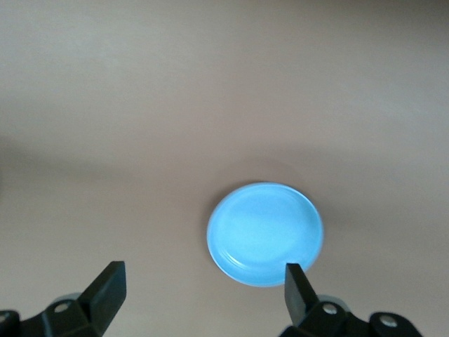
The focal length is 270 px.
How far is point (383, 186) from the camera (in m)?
0.469
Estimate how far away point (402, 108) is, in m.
0.434
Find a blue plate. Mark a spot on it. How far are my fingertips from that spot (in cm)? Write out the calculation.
Where the fingertips would meet: at (208, 268), depth ≈ 16.4 cm
Blue plate: at (265, 226), depth ≈ 48.3 cm
Forward = object depth - fingertip depth = 48.3 - 16.4 = 31.9 cm
Right of the fingertips ≈ 8.1 cm
Down from the fingertips ≈ 4.1 cm
Total distance = √(forward² + right² + down²) = √(31.9² + 8.1² + 4.1²) = 33.2 cm
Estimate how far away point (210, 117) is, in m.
0.437
